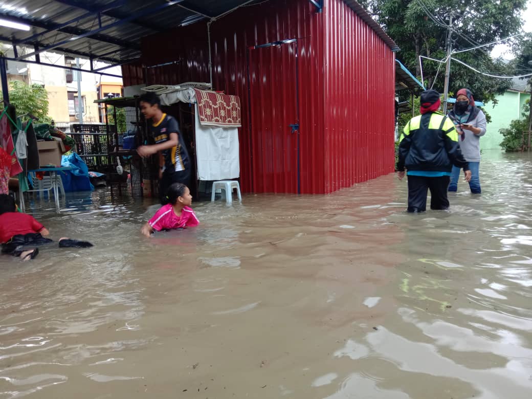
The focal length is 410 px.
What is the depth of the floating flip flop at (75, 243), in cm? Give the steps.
Edges: (58, 242), (92, 243)
Physical span ~ 37.8 cm
Apparent span = sqrt((92 - 58)**2 + (243 - 242)**2) = 34 px
Distance from the camera = focal length * physical span / apparent span = 410 * 37.8 / 34 = 455.8 cm
